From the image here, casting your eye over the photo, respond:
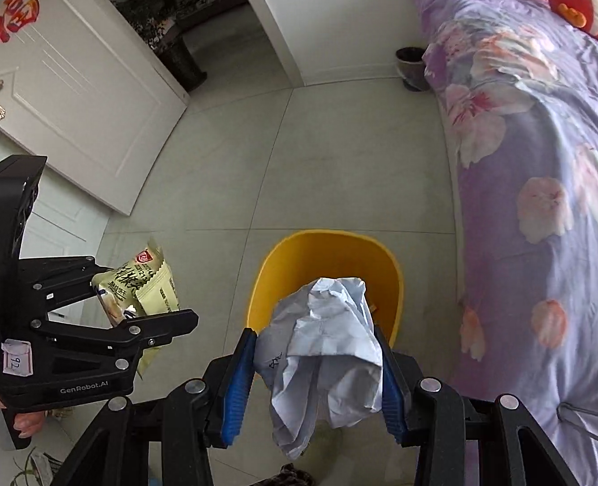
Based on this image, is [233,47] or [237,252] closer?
[237,252]

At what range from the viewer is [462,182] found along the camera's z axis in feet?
1.106

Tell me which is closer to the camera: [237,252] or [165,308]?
[165,308]

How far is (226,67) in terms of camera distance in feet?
5.388

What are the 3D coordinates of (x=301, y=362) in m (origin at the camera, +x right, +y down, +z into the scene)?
(0.000, 0.039, 0.084)

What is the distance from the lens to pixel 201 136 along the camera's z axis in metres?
1.298

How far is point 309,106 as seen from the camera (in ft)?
3.618

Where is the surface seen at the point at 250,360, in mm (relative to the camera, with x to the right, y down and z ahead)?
(-19, 45, 98)

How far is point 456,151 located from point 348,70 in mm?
946

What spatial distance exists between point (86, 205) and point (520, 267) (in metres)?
1.752

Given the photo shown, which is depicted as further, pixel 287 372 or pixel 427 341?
pixel 427 341

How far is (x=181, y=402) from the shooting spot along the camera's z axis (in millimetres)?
63

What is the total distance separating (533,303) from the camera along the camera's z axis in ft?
0.583

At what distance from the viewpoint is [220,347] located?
78.9 centimetres

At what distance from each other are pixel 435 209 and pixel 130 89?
5.142 feet

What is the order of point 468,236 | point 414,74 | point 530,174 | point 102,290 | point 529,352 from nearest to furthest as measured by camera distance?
1. point 102,290
2. point 529,352
3. point 530,174
4. point 468,236
5. point 414,74

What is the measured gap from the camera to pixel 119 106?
42.97 inches

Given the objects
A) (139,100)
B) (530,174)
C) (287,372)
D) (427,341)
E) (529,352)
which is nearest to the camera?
(287,372)

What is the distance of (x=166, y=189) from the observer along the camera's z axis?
3.991 feet

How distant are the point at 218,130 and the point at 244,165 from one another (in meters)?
0.366

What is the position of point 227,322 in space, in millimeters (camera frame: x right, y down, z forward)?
(-226, 245, 815)

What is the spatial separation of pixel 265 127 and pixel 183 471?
4.053 feet

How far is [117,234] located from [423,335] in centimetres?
147.9
